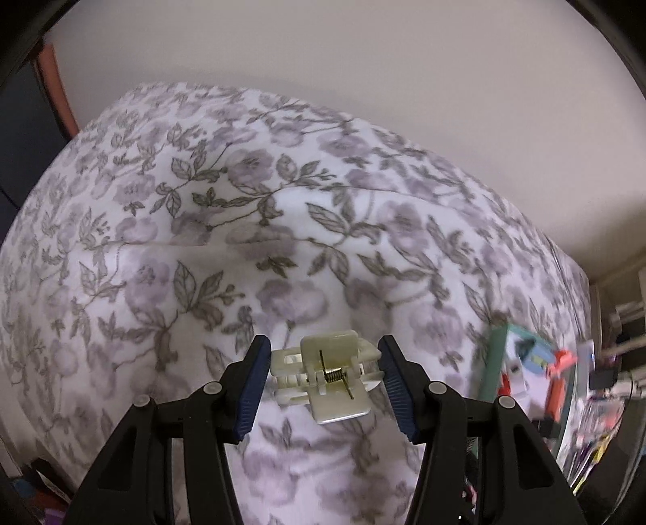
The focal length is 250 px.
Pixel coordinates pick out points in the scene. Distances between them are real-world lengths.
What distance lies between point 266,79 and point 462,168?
39.2 cm

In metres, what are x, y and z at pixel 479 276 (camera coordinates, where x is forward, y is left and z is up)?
(0.280, -0.206, 0.002)

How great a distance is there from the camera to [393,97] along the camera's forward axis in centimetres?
31.1

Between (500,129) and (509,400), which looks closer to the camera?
(509,400)

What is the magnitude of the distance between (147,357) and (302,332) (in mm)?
161

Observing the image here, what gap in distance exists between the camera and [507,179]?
0.33 m

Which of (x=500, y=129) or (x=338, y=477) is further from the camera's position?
(x=500, y=129)

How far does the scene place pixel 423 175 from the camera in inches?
12.93

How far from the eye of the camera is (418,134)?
34.6 centimetres

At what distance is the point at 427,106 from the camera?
300 mm

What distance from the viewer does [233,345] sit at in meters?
0.21

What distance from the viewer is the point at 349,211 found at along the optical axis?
0.28 m

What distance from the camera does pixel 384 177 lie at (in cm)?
31.3

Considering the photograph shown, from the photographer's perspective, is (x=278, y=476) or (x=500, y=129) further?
(x=500, y=129)

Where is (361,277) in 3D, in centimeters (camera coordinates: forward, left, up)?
(25.5, -4.0, 0.0)

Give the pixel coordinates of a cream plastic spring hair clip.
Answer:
(326, 376)

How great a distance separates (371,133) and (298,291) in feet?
0.93

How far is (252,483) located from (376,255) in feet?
0.88

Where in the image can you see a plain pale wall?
(323, 60)
